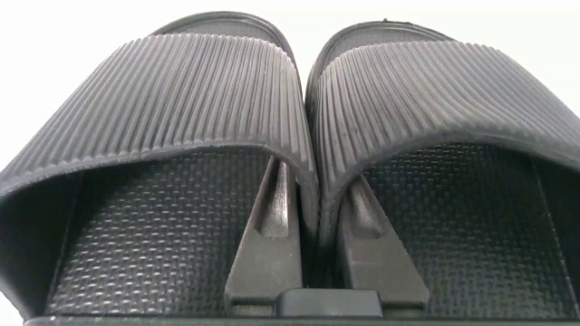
- What is the distance between the camera and pixel (443, 15)? I need it in cm. Number only.
= 29.0
